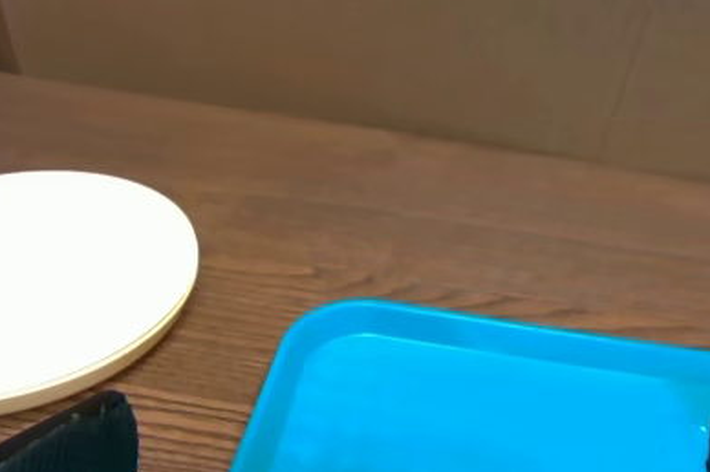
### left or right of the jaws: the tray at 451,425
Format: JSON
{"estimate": "right"}

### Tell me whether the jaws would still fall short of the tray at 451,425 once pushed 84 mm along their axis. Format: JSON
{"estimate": true}

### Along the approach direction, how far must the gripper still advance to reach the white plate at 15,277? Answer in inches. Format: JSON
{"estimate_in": 8.7}

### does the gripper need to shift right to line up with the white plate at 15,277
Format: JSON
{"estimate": false}

